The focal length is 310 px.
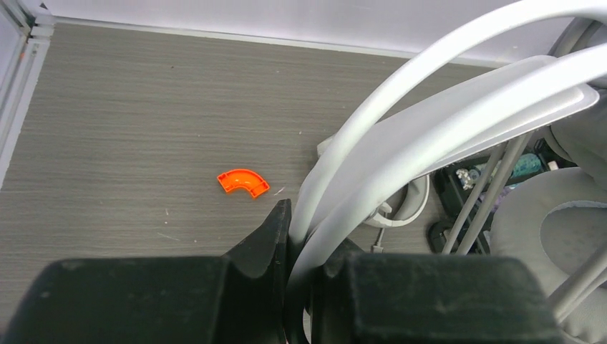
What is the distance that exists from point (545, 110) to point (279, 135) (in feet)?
1.707

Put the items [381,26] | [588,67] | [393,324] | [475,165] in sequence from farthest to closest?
[381,26]
[475,165]
[588,67]
[393,324]

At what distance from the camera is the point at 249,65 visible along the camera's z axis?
62.9 centimetres

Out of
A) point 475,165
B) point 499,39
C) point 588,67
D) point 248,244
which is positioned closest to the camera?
point 588,67

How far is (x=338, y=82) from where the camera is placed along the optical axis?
0.653m

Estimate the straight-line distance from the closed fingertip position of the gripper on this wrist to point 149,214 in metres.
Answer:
0.421

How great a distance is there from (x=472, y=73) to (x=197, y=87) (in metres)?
0.633

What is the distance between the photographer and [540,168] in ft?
1.912

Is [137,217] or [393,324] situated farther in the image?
[137,217]

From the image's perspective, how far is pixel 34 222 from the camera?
1.501 ft

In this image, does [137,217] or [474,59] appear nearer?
[137,217]

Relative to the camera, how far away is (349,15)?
25.02 inches

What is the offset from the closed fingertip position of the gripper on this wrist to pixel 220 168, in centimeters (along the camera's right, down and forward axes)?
(-14.1, -2.8, 39.0)

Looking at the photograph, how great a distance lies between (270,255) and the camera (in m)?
0.085

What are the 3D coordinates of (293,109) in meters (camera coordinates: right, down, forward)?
(-0.019, -0.127, 0.609)

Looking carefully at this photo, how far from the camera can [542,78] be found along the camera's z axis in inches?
2.69

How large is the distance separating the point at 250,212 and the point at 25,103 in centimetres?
42.6

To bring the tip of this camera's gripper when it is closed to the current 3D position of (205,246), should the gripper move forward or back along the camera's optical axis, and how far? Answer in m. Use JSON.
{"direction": "forward", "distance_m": 0.339}

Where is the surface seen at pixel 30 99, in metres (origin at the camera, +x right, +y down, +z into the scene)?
(-0.468, -0.128, 0.524)

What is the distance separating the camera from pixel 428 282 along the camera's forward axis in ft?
0.106

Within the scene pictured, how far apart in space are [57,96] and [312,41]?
50.0 cm

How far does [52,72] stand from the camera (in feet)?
1.800

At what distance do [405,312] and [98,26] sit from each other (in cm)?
76.4

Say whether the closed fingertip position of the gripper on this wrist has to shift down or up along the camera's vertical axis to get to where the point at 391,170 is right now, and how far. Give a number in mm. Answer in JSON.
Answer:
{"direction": "up", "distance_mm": 19}

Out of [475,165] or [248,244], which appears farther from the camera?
[475,165]

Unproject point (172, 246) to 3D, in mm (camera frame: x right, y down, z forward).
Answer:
(-204, 112, 480)

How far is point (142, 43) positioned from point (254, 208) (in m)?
0.401
